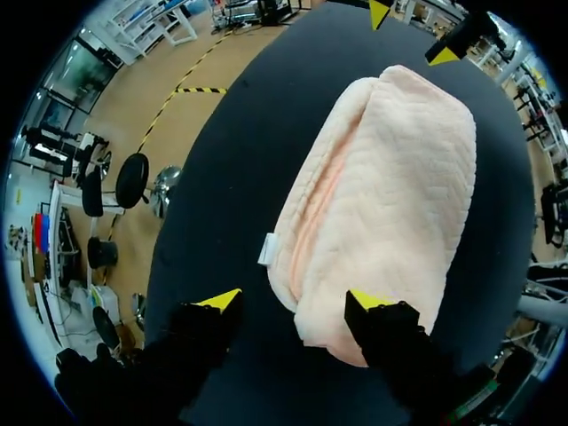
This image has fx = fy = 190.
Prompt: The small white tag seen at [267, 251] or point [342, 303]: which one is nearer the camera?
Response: Point [342, 303].

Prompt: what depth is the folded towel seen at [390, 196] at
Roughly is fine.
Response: Approximately 16 cm.

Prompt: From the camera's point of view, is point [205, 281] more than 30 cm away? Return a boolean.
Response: False

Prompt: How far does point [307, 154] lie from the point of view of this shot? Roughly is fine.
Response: Approximately 19 cm.

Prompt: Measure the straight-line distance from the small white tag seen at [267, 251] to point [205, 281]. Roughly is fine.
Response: Approximately 9 cm.

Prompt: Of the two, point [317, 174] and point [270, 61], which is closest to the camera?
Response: Point [317, 174].

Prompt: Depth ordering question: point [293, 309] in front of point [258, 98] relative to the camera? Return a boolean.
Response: True

